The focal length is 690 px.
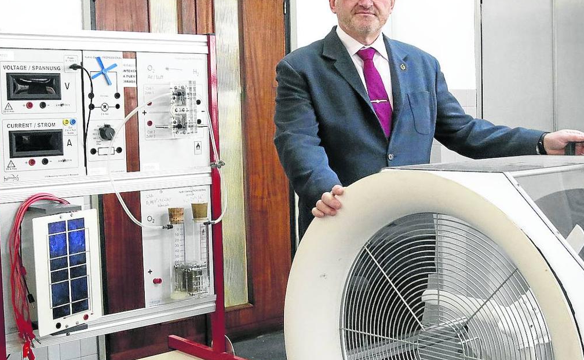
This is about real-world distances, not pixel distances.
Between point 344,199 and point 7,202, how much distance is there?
57.3 inches

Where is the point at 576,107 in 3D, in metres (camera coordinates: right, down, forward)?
(2.13, -0.54, 5.25)

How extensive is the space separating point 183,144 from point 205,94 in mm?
214

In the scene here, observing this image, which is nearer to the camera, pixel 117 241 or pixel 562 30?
pixel 117 241

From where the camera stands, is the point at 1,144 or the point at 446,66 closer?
the point at 1,144

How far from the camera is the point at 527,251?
822mm

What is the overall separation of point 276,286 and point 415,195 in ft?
9.92

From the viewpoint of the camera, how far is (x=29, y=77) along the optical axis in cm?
221

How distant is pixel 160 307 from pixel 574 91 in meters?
3.90

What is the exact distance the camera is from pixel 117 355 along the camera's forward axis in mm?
3363

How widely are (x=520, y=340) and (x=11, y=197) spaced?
1.73 metres

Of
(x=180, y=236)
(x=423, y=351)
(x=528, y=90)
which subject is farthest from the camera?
(x=528, y=90)

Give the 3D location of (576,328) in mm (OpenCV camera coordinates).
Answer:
(320, 167, 792)

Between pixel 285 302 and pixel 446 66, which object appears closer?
pixel 285 302

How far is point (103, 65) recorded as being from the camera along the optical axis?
237 centimetres

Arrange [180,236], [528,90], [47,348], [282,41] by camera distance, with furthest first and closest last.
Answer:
[528,90], [282,41], [47,348], [180,236]

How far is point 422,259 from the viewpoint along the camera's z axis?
4.22ft

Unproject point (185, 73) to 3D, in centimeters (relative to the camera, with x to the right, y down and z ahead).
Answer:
(-39, -39, 256)

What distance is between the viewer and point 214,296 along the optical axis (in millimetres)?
2643

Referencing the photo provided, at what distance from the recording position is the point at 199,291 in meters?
2.58

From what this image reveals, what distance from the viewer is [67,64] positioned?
2.29 metres

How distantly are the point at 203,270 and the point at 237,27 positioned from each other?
162 centimetres

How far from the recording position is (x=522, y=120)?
4.89 meters
